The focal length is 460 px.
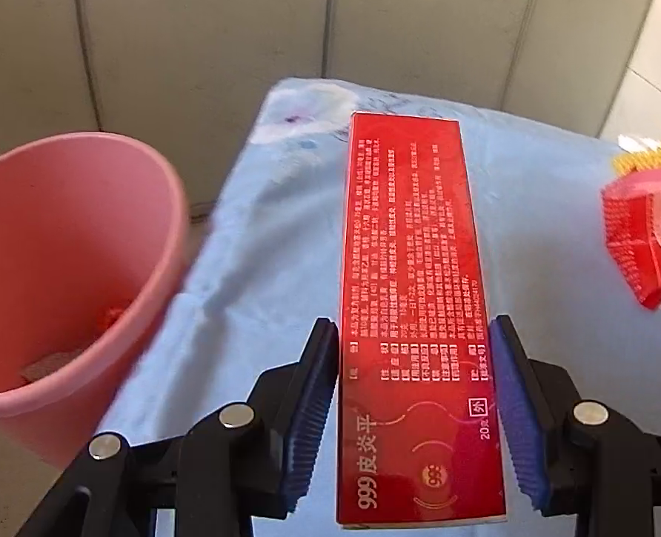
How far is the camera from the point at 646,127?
0.89 meters

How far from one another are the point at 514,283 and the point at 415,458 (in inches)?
6.72

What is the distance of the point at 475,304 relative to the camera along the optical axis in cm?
12.3

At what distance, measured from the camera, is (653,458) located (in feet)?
0.21

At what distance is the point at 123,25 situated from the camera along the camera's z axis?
22.39 inches

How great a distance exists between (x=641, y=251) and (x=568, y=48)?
0.79 metres

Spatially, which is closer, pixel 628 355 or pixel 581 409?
pixel 581 409

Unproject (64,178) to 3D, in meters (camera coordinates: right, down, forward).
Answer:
(-0.219, -0.063, 0.320)

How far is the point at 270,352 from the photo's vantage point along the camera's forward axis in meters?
0.21

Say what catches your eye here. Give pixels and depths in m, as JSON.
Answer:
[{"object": "bench", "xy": [241, 232], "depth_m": 0.250}, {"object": "long flat red cardboard box", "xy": [416, 298], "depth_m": 0.124}, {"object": "round pink plastic bin", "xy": [41, 276], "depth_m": 0.351}]

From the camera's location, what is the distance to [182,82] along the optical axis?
672 mm

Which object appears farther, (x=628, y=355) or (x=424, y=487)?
(x=628, y=355)

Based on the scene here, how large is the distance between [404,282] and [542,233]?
0.19m

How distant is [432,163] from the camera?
0.488 ft

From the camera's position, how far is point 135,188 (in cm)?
31.1

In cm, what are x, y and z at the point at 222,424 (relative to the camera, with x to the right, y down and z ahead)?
(-2.1, 2.9, 8.1)

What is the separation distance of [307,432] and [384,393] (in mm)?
28

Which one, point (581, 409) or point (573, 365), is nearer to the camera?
point (581, 409)
